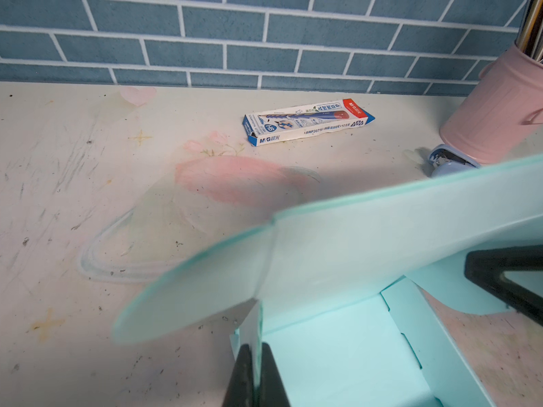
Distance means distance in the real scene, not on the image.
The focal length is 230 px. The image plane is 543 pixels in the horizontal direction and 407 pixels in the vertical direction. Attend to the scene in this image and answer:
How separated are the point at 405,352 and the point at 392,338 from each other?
0.013 meters

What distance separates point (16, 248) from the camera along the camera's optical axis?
0.642 ft

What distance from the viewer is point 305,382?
6.93 inches

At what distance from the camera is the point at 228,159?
302 millimetres

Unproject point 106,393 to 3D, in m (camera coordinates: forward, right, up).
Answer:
(0.148, -0.121, -0.130)

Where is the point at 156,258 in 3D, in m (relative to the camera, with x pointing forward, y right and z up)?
(0.212, -0.113, -0.051)

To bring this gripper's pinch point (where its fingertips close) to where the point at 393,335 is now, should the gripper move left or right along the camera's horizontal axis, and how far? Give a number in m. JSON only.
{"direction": "right", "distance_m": 0.119}

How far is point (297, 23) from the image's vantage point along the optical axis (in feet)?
1.255

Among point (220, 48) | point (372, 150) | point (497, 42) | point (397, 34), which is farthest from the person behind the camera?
point (497, 42)

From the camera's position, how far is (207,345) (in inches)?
6.97

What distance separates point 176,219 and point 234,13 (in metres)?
0.305

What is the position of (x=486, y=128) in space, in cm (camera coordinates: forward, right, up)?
(34.8, 29.1, 9.4)

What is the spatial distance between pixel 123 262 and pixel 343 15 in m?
0.447

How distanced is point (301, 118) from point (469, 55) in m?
0.368

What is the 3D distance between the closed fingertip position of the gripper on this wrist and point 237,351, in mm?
97

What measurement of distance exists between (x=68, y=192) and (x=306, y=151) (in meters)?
0.296

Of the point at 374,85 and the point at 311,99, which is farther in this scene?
the point at 374,85

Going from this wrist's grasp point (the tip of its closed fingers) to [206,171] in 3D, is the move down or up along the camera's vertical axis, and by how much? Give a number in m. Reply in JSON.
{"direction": "up", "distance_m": 0.095}

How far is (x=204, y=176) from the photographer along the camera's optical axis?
28.0 centimetres

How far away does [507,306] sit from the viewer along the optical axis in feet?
0.407

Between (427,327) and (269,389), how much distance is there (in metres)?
0.183

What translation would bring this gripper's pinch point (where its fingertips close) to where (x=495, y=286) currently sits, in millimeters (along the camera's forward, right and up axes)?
(37, 125, 17)

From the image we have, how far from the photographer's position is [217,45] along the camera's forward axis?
38.3cm

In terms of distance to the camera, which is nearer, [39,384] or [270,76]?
[39,384]

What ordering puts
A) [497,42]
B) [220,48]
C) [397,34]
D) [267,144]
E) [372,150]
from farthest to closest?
[497,42] > [397,34] > [220,48] > [372,150] > [267,144]

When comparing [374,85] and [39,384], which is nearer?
[39,384]

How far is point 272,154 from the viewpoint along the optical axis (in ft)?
1.052
